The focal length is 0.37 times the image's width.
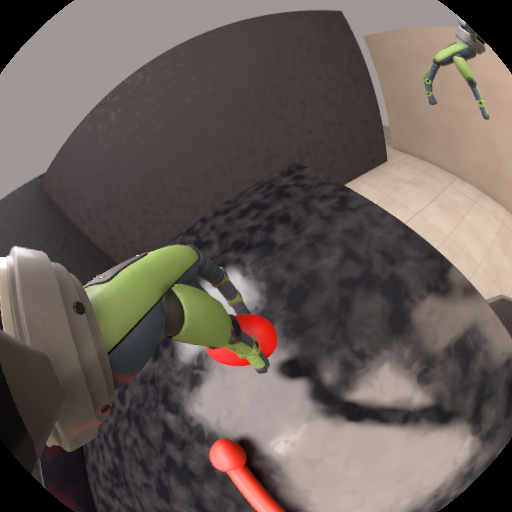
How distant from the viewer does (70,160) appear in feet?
2.548

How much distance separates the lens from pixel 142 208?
1.241m

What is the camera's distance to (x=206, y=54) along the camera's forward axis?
69.0cm

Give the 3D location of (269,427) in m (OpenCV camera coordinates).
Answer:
(0.019, 0.243, 0.190)

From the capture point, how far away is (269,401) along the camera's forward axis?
21.9cm

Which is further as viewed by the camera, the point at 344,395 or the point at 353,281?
the point at 353,281

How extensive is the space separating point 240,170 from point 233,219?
2.963ft

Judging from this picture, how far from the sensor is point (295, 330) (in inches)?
10.93

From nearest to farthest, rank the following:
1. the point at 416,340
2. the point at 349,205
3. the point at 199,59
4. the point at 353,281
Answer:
the point at 416,340
the point at 353,281
the point at 349,205
the point at 199,59

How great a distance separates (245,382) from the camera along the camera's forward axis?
0.831 feet

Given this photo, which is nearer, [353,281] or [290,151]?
[353,281]

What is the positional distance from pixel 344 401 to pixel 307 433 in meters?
0.066

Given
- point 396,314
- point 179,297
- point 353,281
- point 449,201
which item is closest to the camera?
point 179,297

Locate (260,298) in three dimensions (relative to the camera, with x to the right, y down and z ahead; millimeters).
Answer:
(8, 79, 348)

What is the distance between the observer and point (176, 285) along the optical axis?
3.20 inches

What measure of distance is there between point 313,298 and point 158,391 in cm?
37.7

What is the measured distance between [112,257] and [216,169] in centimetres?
121.1

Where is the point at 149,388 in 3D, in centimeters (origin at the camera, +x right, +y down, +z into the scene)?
(-24.3, 30.2, 30.9)

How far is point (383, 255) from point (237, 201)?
1.649 feet

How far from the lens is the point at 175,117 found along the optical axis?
0.930 m

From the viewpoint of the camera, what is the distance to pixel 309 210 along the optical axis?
0.442 meters

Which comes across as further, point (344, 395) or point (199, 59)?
point (199, 59)

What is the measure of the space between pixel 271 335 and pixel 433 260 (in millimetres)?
299
